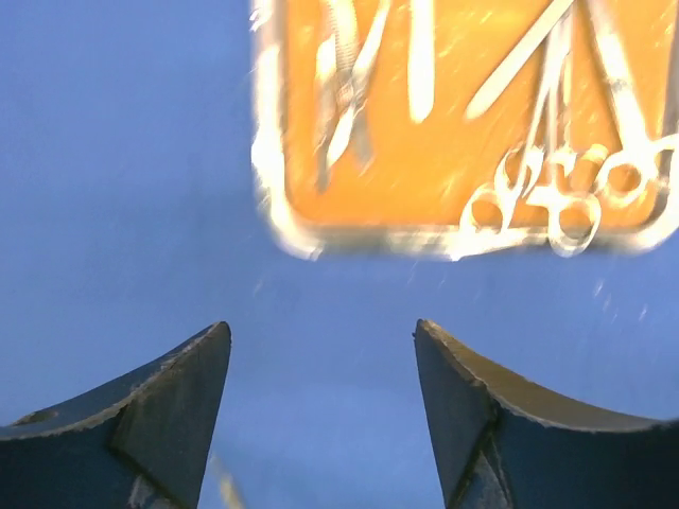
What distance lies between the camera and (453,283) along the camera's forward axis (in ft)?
0.873

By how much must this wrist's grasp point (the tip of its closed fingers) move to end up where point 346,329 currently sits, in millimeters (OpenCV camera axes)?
(8, 23, 126)

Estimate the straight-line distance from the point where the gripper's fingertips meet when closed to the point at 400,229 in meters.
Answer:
0.129

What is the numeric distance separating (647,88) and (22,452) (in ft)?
1.041

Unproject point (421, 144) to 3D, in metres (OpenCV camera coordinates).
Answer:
(0.046, -0.070, 0.255)

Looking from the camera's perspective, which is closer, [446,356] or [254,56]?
[446,356]

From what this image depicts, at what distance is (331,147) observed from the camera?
257mm

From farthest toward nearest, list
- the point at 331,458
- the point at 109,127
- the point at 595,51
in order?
the point at 331,458 > the point at 109,127 > the point at 595,51

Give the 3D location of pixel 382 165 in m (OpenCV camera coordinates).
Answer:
(0.022, -0.057, 0.257)

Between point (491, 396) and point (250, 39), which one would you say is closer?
point (491, 396)

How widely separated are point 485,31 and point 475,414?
236 millimetres

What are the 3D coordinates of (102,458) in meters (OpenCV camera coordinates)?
(-0.041, 0.033, 0.068)

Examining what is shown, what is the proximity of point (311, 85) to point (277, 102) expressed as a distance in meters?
0.023

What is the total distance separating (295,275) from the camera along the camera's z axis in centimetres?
27.1

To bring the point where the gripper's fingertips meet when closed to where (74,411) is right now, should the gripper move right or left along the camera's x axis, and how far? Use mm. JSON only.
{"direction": "left", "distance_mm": 41}

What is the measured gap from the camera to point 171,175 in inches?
10.51

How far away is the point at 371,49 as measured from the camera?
0.246 m

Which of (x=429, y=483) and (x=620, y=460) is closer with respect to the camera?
(x=620, y=460)

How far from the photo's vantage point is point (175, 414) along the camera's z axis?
0.098 metres

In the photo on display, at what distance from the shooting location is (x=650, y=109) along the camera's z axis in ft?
0.801

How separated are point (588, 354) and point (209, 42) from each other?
31.3 cm

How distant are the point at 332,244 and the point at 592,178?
0.166m

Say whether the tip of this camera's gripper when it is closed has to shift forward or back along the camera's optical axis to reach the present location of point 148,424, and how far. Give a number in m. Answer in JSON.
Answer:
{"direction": "back", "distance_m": 0.064}

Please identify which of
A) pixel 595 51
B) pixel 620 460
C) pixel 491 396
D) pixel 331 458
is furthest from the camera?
pixel 331 458

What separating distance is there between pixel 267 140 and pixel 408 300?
5.34 inches

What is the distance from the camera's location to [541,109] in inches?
9.75

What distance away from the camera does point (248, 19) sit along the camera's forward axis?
250 millimetres
